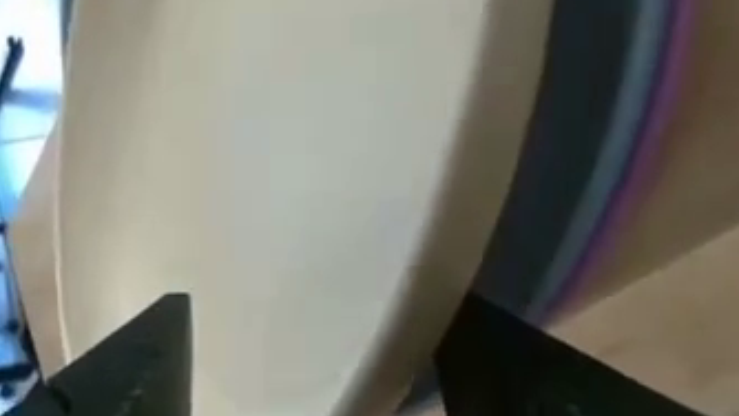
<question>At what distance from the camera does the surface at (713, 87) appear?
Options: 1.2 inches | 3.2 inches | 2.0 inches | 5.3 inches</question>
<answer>5.3 inches</answer>
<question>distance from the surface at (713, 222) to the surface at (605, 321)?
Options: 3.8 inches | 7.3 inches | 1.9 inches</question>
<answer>7.3 inches</answer>
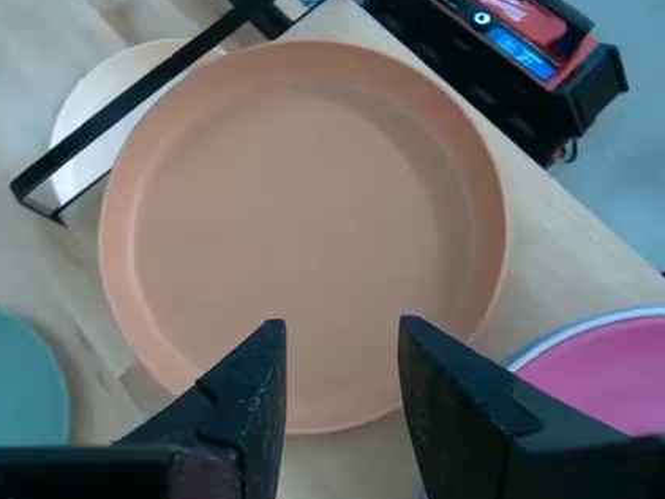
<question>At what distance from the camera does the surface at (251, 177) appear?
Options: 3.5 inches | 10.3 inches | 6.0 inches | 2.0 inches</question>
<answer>10.3 inches</answer>
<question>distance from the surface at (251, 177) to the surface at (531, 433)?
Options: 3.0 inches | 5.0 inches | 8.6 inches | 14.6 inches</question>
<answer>8.6 inches</answer>
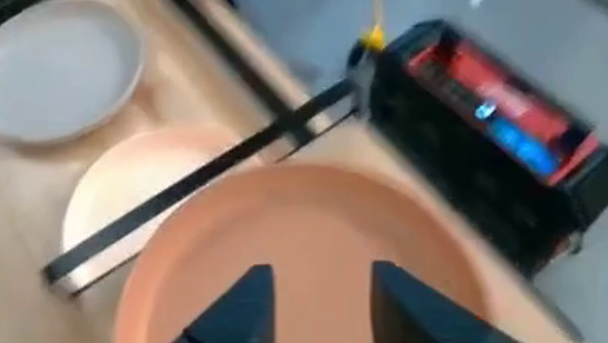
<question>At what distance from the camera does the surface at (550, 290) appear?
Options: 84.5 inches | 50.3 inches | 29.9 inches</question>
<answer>50.3 inches</answer>
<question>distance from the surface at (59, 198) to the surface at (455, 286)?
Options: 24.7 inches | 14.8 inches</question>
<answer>14.8 inches</answer>
